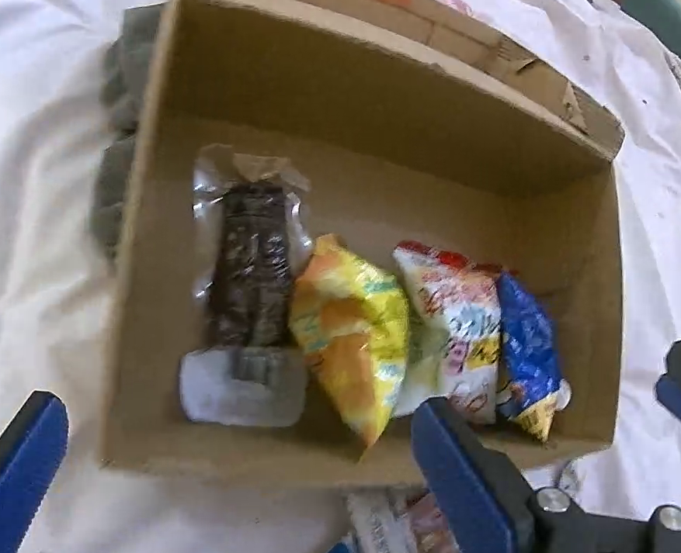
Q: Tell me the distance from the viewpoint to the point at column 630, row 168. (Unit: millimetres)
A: Estimated at 567 millimetres.
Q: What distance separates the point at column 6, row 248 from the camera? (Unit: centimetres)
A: 21.5 centimetres or so.
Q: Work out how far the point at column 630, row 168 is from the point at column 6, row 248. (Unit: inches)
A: Around 27.6 inches, point to point.
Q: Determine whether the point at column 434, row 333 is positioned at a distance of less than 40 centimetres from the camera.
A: Yep
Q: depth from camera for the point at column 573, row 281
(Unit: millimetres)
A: Around 297 millimetres.
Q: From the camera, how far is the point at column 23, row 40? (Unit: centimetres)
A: Maybe 26.1 centimetres.
